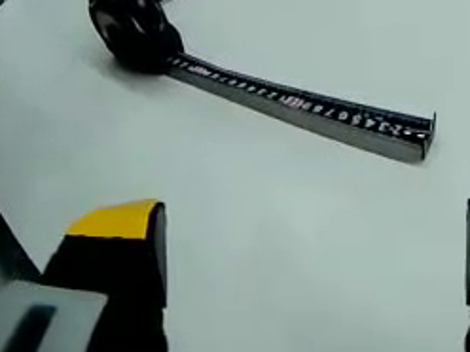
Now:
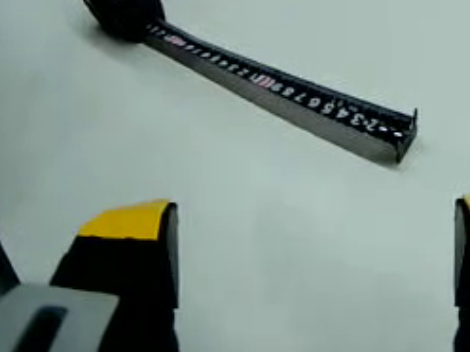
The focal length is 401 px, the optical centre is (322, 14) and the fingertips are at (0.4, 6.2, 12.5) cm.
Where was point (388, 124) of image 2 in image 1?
[412, 128]
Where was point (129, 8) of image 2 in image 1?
[151, 42]
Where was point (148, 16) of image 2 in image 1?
[169, 49]
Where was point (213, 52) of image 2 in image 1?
[239, 79]
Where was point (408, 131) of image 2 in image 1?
[428, 132]
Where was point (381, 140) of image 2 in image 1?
[408, 142]
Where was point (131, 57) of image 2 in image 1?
[152, 88]
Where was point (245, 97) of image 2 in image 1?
[278, 117]
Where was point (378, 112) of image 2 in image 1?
[401, 119]
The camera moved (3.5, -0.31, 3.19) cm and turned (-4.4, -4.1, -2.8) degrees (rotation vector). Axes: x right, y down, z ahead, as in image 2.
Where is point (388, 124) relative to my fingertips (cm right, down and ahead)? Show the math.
Same point in image 1: (412, 128)
Lens distortion: small
Without the rotation = (412, 128) rotated by (4.4, 4.1, 2.8) degrees = (436, 102)
Parallax in x = 436 - 388 = 48 px
Pixels from centre = 436 - 322 = 114 px
Depth = (focal length * move right - pixels from centre * move ahead) / parallax = (401 * 3.5 - 114 * 3.19) / 48 = (1403.5 - 363.66) / 48 = 1039.84 / 48 = 21.7 cm
Right of the camera ≈ 3.7 cm
Down from the camera ≈ 6.2 cm
Offset = (right, down, depth) - fingertips = (3.7, 6.2, 21.7) - (0.4, 6.2, 12.5) = (3.3, 0.0, 9.2) cm
Between the fingers? no
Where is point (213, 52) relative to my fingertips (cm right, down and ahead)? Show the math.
Same point in image 1: (239, 79)
Lens distortion: small
Without the rotation = (239, 79) rotated by (4.4, 4.1, 2.8) degrees = (267, 44)
Parallax in x = 267 - 213 = 54 px
Pixels from centre = 267 - 322 = -55 px
Depth = (focal length * move right - pixels from centre * move ahead) / parallax = (401 * 3.5 - (-55) * 3.19) / 54 = (1403.5 - (-175.45)) / 54 = 1578.95 / 54 = 29.2 cm
Right of the camera ≈ -8.2 cm
Down from the camera ≈ 2.9 cm
Offset = (right, down, depth) - fingertips = (-8.2, 2.9, 29.2) - (0.4, 6.2, 12.5) = (-8.6, -3.3, 16.7) cm
Between the fingers? no
